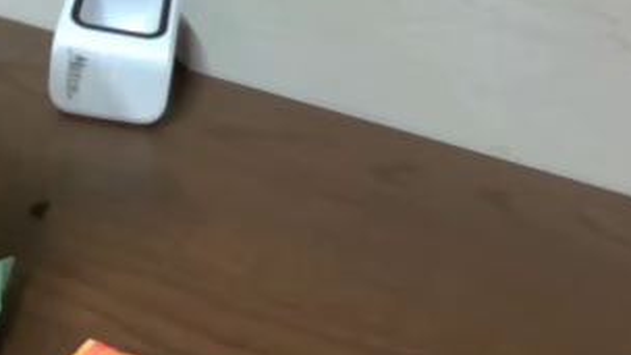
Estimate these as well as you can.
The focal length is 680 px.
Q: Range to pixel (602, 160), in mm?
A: That's 610 millimeters.
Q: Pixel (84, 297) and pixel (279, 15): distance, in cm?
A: Looks like 33.7 centimeters.
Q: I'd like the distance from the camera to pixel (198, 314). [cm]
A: It's 35.1 centimeters away.
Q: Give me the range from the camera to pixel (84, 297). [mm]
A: Pixel (84, 297) sits about 339 millimeters away.
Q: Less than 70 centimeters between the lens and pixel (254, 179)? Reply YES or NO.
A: YES
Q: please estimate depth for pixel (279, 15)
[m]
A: 0.593 meters from the camera.
